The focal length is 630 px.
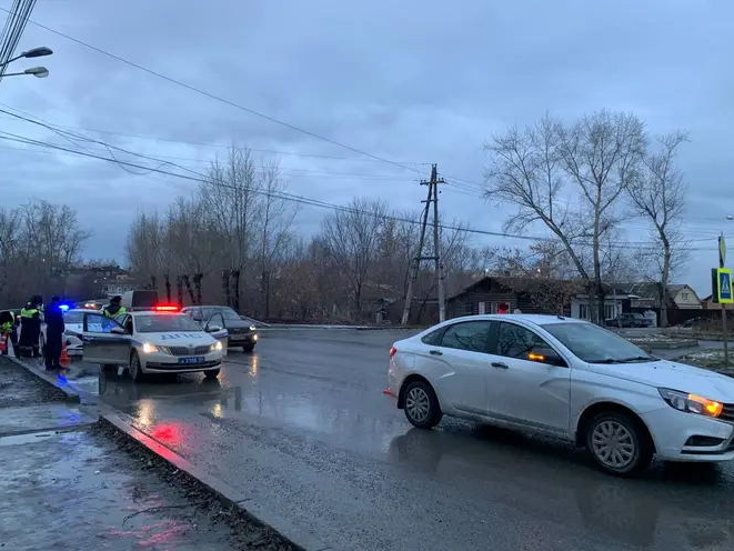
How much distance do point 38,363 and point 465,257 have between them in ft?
172

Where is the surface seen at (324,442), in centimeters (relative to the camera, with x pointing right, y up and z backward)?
(-51, -204, -766)

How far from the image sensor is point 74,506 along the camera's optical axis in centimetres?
525

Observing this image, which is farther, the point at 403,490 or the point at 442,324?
the point at 442,324

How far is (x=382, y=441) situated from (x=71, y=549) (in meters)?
4.04

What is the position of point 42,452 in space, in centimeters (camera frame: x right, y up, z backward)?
(-364, -199, -705)

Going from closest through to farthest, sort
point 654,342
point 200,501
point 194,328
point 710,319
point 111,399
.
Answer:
point 200,501 < point 111,399 < point 194,328 < point 654,342 < point 710,319

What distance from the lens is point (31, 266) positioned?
245 ft

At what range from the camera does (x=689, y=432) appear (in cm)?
560

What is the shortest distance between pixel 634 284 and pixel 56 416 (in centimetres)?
7183

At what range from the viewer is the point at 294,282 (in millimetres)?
49536

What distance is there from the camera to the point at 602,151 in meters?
41.8

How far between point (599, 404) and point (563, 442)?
53.3 inches

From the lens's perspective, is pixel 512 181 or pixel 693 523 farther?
pixel 512 181

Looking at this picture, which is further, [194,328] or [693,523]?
[194,328]

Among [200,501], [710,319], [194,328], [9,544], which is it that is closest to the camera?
[9,544]

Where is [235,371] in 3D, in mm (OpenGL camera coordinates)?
(-3165, -2321, -15175)

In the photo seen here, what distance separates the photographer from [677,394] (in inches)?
226

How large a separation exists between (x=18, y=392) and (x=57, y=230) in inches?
2886

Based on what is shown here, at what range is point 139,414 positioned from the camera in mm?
9683

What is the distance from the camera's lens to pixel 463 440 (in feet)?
25.3

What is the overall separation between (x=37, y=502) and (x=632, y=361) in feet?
19.4

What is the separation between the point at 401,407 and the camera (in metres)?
8.48
